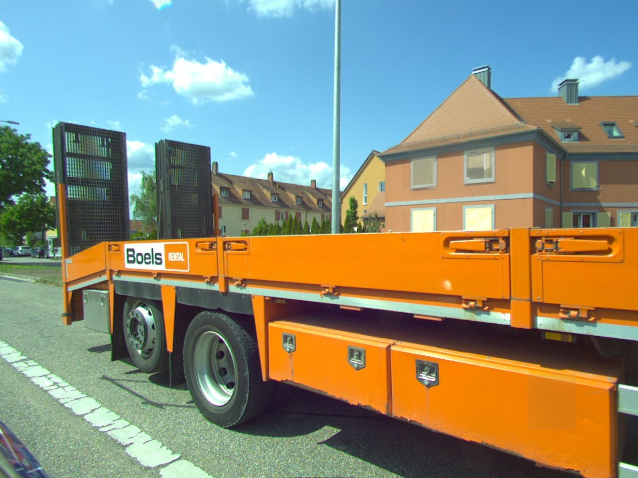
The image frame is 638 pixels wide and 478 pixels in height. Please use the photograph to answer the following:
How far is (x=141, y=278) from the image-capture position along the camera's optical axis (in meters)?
4.03

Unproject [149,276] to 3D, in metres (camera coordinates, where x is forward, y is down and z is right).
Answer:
(3.75, 0.34, -1.61)

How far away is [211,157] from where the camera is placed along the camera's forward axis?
7.41m

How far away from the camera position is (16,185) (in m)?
29.4

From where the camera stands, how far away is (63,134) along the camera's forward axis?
5.55 metres

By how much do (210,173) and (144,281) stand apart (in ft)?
11.7

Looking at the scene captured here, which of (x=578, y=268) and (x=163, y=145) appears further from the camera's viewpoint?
(x=163, y=145)

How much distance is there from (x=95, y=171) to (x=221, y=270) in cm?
397

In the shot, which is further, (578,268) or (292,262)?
(292,262)

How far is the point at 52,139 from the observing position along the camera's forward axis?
5.67 meters

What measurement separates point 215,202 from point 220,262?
4.46m

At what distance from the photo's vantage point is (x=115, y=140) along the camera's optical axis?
20.1 ft

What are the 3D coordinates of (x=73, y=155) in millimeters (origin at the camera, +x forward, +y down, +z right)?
(5628, -1155, -3482)

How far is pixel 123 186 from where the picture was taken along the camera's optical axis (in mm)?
6136

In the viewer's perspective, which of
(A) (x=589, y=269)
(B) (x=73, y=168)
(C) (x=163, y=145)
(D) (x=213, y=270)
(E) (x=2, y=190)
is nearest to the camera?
(A) (x=589, y=269)

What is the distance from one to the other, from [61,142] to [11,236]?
79510mm

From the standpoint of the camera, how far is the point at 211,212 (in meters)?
7.34

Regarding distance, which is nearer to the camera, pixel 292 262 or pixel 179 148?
pixel 292 262

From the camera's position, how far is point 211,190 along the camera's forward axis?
7.38 m

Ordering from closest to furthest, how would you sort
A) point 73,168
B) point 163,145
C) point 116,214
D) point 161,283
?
point 161,283 → point 73,168 → point 116,214 → point 163,145

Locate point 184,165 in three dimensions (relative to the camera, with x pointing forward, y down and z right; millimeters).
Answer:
(6956, -1262, -2361)

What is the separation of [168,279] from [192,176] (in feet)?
12.1

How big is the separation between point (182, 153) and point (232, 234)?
4485mm
